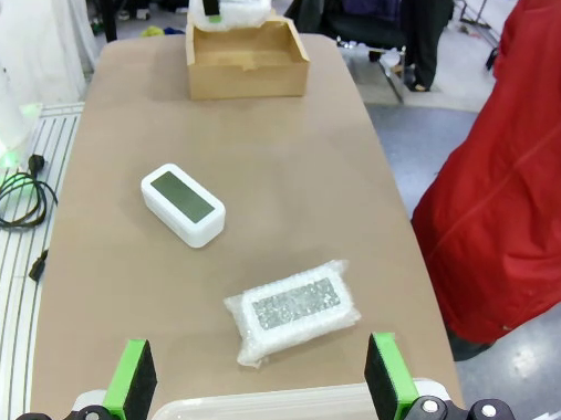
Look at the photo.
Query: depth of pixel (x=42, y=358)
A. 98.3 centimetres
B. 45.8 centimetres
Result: B
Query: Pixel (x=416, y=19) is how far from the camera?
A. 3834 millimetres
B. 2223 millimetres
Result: B
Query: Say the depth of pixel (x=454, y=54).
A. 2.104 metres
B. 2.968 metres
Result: B
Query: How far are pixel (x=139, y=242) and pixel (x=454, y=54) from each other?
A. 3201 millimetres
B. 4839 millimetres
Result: A
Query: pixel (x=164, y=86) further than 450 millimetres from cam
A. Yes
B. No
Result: A
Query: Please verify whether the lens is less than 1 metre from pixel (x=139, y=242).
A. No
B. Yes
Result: B
